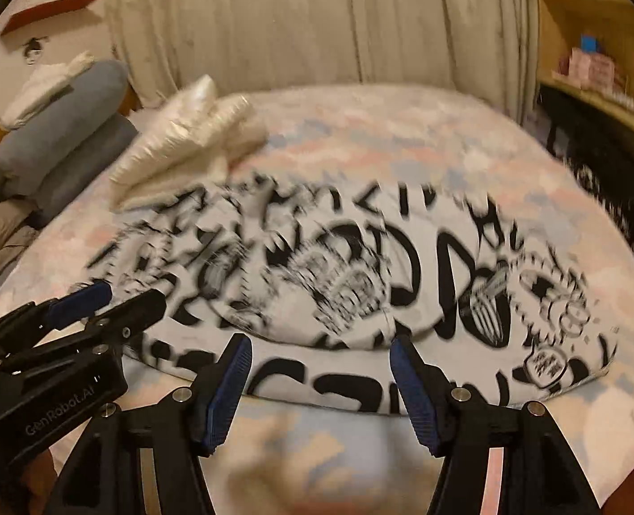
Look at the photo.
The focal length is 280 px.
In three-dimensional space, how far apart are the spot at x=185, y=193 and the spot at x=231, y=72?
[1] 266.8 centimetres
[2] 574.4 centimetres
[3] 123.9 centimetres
3

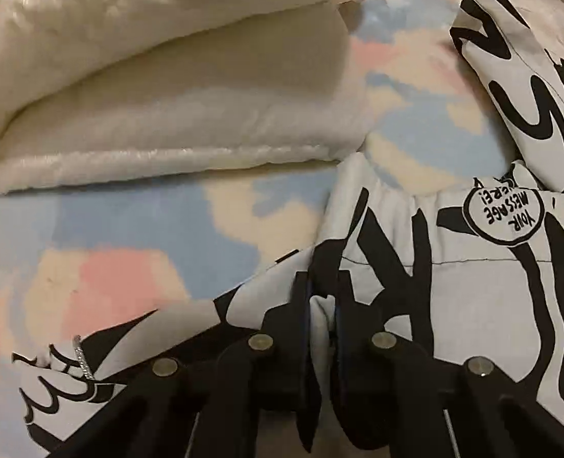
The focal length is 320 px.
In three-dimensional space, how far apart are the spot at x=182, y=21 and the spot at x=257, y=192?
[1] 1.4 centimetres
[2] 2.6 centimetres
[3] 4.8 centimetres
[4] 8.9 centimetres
4

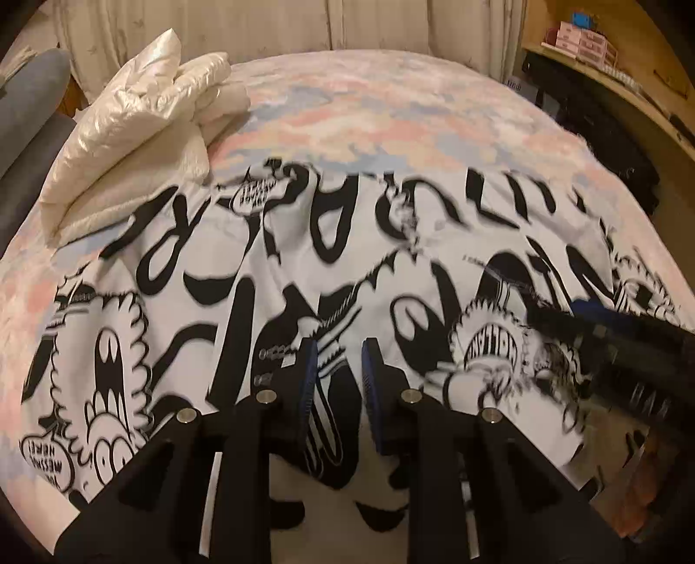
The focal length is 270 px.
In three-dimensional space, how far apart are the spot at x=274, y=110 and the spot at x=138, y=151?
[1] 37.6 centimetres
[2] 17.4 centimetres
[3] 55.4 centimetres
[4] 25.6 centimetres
4

